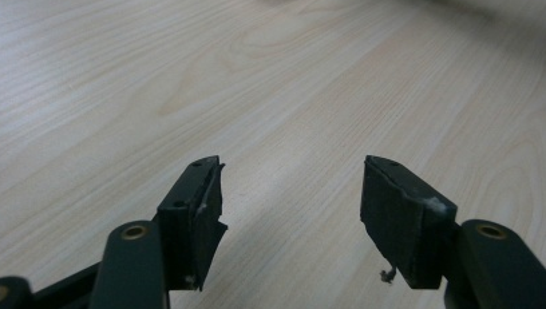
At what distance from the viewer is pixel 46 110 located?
16.0 centimetres

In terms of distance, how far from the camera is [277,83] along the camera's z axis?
0.20m

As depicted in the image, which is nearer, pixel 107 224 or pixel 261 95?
pixel 107 224

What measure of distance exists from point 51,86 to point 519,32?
15.92 inches

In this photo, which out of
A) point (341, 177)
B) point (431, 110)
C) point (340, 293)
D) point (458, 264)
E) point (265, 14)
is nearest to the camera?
point (458, 264)

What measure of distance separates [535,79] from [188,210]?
1.001 feet

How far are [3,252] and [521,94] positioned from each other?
0.34 metres

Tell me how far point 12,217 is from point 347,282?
15.2 cm

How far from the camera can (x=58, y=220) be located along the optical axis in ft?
0.42

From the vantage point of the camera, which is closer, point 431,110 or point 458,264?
point 458,264

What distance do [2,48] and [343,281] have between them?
0.801 ft

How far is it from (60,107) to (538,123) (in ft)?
1.03

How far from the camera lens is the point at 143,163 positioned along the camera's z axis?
0.15m

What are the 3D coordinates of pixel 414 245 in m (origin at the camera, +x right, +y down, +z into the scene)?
(0.035, 0.022, 0.072)

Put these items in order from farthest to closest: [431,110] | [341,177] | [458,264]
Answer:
1. [431,110]
2. [341,177]
3. [458,264]

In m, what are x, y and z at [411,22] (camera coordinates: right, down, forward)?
(0.129, -0.123, 0.271)

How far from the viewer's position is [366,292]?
129 mm

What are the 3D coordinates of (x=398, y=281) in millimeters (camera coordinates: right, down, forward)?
(58, 59, 134)

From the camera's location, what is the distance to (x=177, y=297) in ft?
0.39

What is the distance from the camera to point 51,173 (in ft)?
0.46

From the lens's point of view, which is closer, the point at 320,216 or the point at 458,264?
the point at 458,264

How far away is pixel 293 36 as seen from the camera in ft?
0.76

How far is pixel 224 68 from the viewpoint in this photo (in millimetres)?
199
